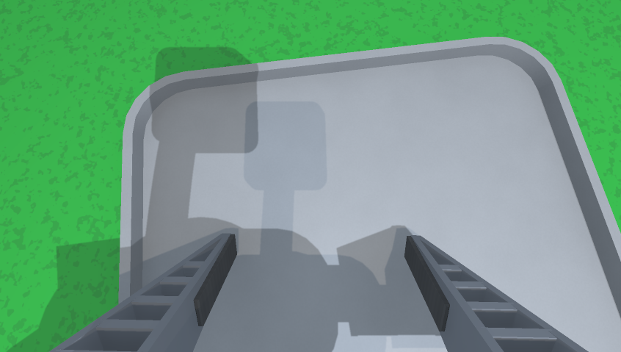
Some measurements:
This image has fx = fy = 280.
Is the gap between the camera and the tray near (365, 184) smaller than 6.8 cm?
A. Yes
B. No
B
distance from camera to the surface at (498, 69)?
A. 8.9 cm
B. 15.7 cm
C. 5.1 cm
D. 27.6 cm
B
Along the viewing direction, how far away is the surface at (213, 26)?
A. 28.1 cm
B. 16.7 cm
B
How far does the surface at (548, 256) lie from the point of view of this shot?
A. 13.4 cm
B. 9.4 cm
A
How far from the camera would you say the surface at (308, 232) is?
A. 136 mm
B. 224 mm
A
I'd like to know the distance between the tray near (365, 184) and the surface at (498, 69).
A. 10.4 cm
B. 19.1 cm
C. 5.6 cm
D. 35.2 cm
A
